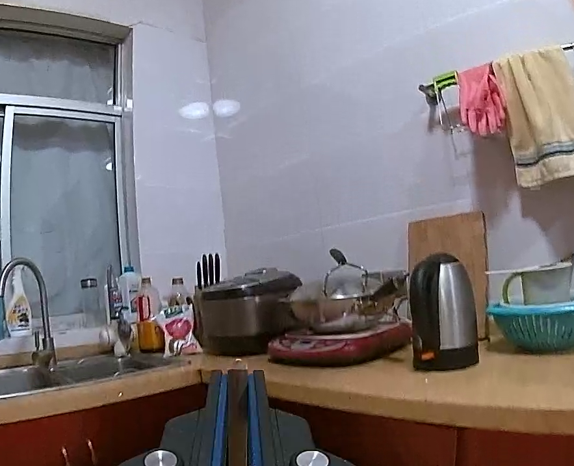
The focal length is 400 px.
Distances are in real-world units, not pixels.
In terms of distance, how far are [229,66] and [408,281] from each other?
1.537 metres

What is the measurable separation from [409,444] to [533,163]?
753 mm

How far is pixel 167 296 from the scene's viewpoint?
141.1 centimetres

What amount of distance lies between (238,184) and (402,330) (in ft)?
3.517

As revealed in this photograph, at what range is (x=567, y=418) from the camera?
41.2cm

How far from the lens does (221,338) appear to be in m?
1.157

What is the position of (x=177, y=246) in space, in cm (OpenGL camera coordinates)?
(-47.1, -5.5, -169.5)

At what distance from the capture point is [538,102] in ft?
2.759

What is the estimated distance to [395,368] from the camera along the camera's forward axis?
0.819 m

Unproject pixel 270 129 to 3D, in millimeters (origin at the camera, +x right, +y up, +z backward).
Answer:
(-62, 445, -1674)

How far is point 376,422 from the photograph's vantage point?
64.4 centimetres

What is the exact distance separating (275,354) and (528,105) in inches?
36.53

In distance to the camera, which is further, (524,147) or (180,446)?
(524,147)

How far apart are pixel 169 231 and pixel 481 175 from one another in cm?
124.7

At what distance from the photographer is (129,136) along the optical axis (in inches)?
65.32

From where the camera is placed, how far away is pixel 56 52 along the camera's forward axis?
1622 mm

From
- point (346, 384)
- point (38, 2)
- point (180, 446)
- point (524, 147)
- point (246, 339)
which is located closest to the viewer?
point (180, 446)

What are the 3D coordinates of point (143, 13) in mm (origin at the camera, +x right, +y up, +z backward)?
(-694, 1169, -1773)

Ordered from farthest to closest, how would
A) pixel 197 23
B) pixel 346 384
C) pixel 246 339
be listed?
pixel 197 23 → pixel 246 339 → pixel 346 384

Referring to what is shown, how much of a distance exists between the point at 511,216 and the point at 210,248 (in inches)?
50.40

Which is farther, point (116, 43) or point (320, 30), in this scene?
point (116, 43)

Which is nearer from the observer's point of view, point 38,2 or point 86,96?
point 38,2

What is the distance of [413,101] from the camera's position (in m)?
1.218
